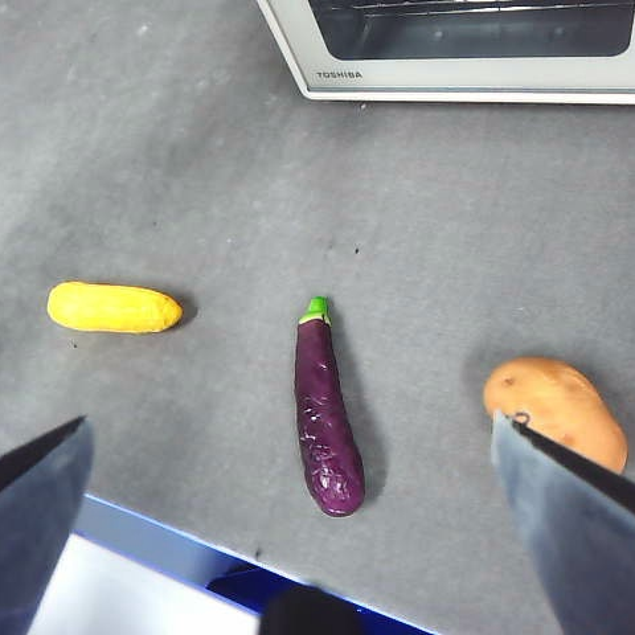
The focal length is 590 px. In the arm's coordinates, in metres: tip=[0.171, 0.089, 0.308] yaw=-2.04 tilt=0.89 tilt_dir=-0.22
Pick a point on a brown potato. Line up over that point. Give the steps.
Brown potato: pixel (564, 406)
Going straight down, the gripper lands at: (433, 562)
Offset right in the picture ~ 0.088 m
Offset up in the picture ~ 0.076 m
Picture right, in the arm's axes = (cos(yaw), sin(yaw)) = (cos(-2.04), sin(-2.04)) = (-0.452, -0.892)
Picture up, in the arm's axes = (-sin(yaw), cos(yaw)) = (0.892, -0.452)
Move = offset right * picture right + offset up * picture up = 0.088 * (-0.452, -0.892) + 0.076 * (0.892, -0.452) = (0.028, -0.113) m
Target = tip + move = (0.171, 0.089) + (0.028, -0.113) = (0.199, -0.024) m
Distance to move = sqrt(0.028**2 + (-0.113)**2) = 0.116 m
Lined up already (within 0.02 m)? 0.116 >= 0.02, so no
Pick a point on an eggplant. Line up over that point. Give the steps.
Eggplant: pixel (332, 462)
Going straight down, the gripper lands at: (433, 562)
Offset right in the picture ~ -0.055 m
Offset up in the picture ~ 0.058 m
Picture right, in the arm's axes = (cos(yaw), sin(yaw)) = (cos(-2.04), sin(-2.04)) = (-0.452, -0.892)
Picture up, in the arm's axes = (-sin(yaw), cos(yaw)) = (0.892, -0.452)
Move = offset right * picture right + offset up * picture up = -0.055 * (-0.452, -0.892) + 0.058 * (0.892, -0.452) = (0.077, 0.023) m
Target = tip + move = (0.171, 0.089) + (0.077, 0.023) = (0.248, 0.112) m
Distance to move = sqrt(0.077**2 + 0.023**2) = 0.080 m
Lined up already (within 0.02 m)? 0.080 >= 0.02, so no
